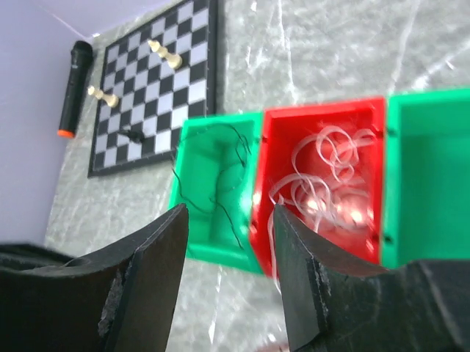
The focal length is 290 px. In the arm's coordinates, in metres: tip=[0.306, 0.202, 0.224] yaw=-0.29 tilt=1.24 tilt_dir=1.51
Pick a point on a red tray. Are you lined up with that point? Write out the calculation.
Red tray: pixel (288, 125)
Where the gripper would land if lowered straight down: (341, 237)
Gap right in the picture ≈ -0.029 m
Gap up in the picture ≈ 0.115 m
Picture right, in the arm's axes = (cos(yaw), sin(yaw)) = (cos(-0.29), sin(-0.29)) = (0.958, -0.286)
Picture up, in the arm's axes = (-sin(yaw), cos(yaw)) = (0.286, 0.958)
Move = gap right × picture right + gap up × picture up = -0.029 × (0.958, -0.286) + 0.115 × (0.286, 0.958) = (0.005, 0.118) m
New position = tip + move = (0.306, 0.202) + (0.005, 0.118) = (0.311, 0.320) m
Length of the move = √(0.005² + 0.118²) = 0.118 m
Lined up (within 0.02 m)? 0.118 ≥ 0.02, so no
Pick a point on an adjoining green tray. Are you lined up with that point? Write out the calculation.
Adjoining green tray: pixel (211, 150)
Where the gripper would land if lowered straight down: (341, 237)
Gap right in the picture ≈ -0.163 m
Gap up in the picture ≈ 0.124 m
Picture right, in the arm's axes = (cos(yaw), sin(yaw)) = (cos(-0.29), sin(-0.29)) = (0.958, -0.286)
Picture up, in the arm's axes = (-sin(yaw), cos(yaw)) = (0.286, 0.958)
Move = gap right × picture right + gap up × picture up = -0.163 × (0.958, -0.286) + 0.124 × (0.286, 0.958) = (-0.121, 0.165) m
New position = tip + move = (0.306, 0.202) + (-0.121, 0.165) = (0.185, 0.367) m
Length of the move = √((-0.121)² + 0.165²) = 0.205 m
Lined up (within 0.02 m)? 0.205 ≥ 0.02, so no
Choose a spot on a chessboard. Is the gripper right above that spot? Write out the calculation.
Chessboard: pixel (158, 95)
Where the gripper would land if lowered straight down: (341, 237)
Gap right in the picture ≈ -0.288 m
Gap up in the picture ≈ 0.256 m
Picture right, in the arm's axes = (cos(yaw), sin(yaw)) = (cos(-0.29), sin(-0.29)) = (0.958, -0.286)
Picture up, in the arm's axes = (-sin(yaw), cos(yaw)) = (0.286, 0.958)
Move = gap right × picture right + gap up × picture up = -0.288 × (0.958, -0.286) + 0.256 × (0.286, 0.958) = (-0.203, 0.328) m
New position = tip + move = (0.306, 0.202) + (-0.203, 0.328) = (0.103, 0.530) m
Length of the move = √((-0.203)² + 0.328²) = 0.386 m
Lined up (within 0.02 m)? 0.386 ≥ 0.02, so no
